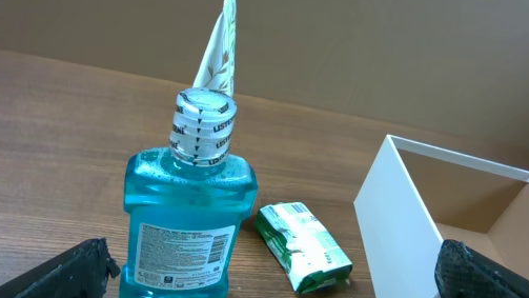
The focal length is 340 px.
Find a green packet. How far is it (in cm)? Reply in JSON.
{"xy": [303, 246], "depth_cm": 30.0}
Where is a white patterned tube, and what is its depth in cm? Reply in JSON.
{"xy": [218, 45], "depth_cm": 25.6}
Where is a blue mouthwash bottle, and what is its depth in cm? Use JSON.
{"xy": [187, 213], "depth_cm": 18.9}
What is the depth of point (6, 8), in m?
0.515
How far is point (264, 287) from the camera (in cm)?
29.1
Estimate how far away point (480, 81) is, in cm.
65.8
